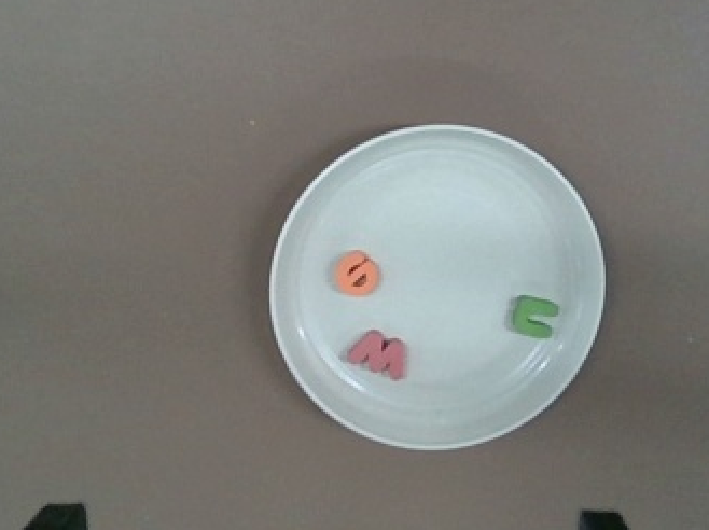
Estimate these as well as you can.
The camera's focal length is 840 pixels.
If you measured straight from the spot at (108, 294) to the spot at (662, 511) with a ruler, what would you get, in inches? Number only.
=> 15
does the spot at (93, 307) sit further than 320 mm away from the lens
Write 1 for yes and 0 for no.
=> 1
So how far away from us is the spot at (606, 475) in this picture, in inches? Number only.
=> 22
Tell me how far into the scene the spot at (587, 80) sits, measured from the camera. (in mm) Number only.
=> 487
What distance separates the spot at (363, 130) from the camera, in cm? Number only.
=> 49
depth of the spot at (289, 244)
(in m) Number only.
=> 0.49
